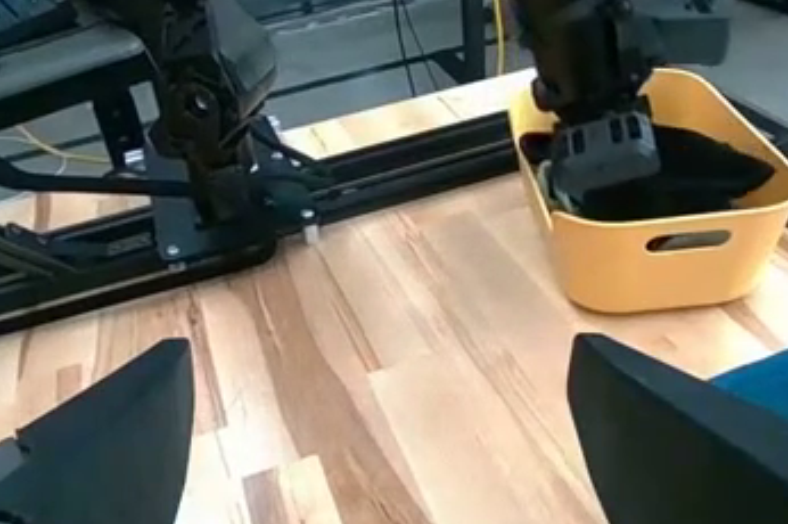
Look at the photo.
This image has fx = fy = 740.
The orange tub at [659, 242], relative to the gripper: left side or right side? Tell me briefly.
Right for the orange tub at [659, 242].

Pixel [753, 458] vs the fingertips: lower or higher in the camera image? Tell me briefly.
In the camera image, pixel [753, 458] appears lower than the fingertips.

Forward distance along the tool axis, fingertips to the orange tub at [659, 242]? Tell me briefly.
About 30.3cm.

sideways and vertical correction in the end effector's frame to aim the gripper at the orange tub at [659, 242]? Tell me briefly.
Shift 18.1cm right and 9.7cm down.

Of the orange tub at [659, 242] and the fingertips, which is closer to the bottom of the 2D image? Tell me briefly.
The fingertips are nearer the bottom of the 2D image than the orange tub at [659, 242].

